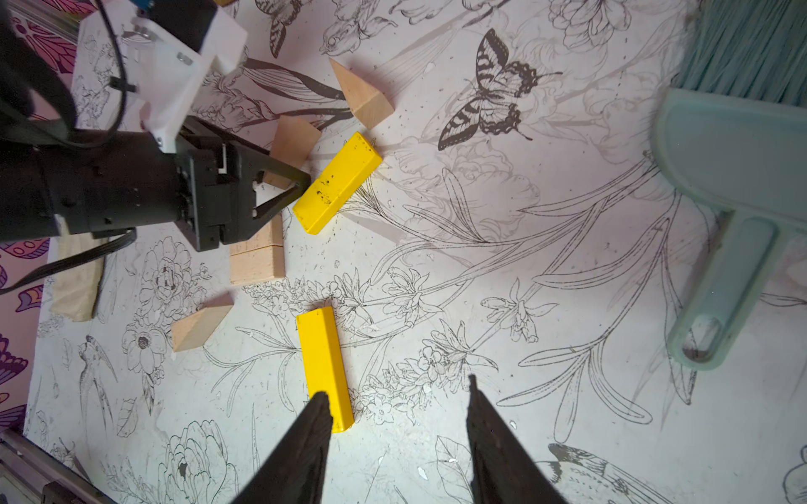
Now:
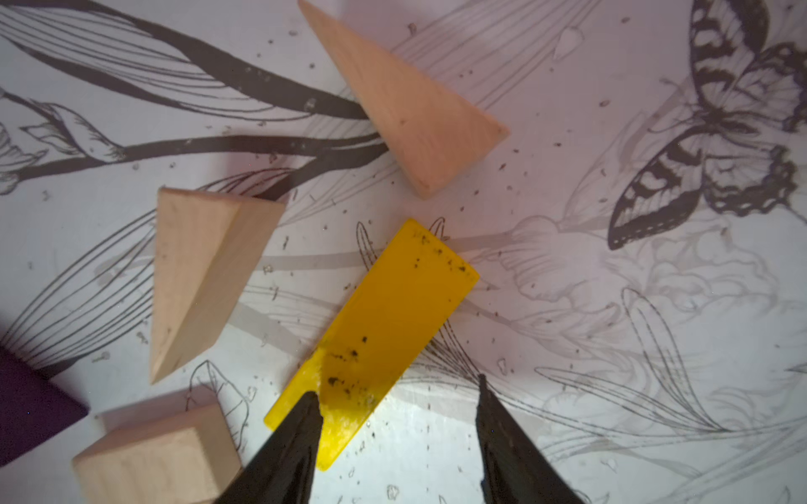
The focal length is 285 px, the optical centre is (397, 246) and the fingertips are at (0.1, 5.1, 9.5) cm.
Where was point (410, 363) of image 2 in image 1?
[351, 195]
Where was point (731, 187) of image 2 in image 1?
[491, 122]
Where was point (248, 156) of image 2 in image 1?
[313, 116]
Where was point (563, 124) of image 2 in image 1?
[424, 98]
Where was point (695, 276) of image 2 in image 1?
[474, 162]
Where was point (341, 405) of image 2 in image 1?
[319, 203]
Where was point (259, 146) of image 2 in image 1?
[317, 112]
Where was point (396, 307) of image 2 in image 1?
[345, 164]
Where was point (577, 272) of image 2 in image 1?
[424, 160]
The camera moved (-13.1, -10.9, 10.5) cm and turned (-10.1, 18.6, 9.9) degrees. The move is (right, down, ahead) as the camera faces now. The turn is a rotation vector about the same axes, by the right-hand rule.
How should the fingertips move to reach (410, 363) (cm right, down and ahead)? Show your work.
Match in image 1: (351, 195)
Lens distortion: small, but non-square pixels can throw off triangulation
Depth by eye ≈ 9.9 cm
Right of the camera ≈ 0.5 cm
Down from the camera ≈ 3.8 cm
From the fingertips = (right, down, depth) - fingertips = (0.5, 3.8, 9.9) - (0.1, 5.1, 9.5) = (0.4, -1.3, 0.4) cm
If I closed now, would that point be between the fingertips? maybe
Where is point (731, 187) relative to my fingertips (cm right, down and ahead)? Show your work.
Match in image 1: (491, 122)
Lens distortion: small
With the camera's turn undone = (491, 122) rotated by (10.1, -18.6, -9.9) degrees = (372, 56)
Disparity in x = 372 - 731 = -359 px
Pixels from centre = 372 - 397 = -25 px
Depth = (focal length * move right - pixels from centre * move ahead) / disparity = (285 * (-13.1) - (-25) * 10.5) / (-359) = (-3733.5 - (-262.5)) / (-359) = -3471 / (-359) = 9.7 cm
Right of the camera = (x - centre x) * depth / focal length = (731 - 397) * 9.7 / 285 = 11.4 cm
Down from the camera = (y - centre y) * depth / focal length = (187 - 246) * 9.7 / 285 = -2.0 cm
From the fingertips = (right, down, depth) - fingertips = (11.4, -2.0, 9.7) - (0.1, 5.1, 9.5) = (11.3, -7.1, 0.2) cm
If I closed now, would that point be between the fingertips? no
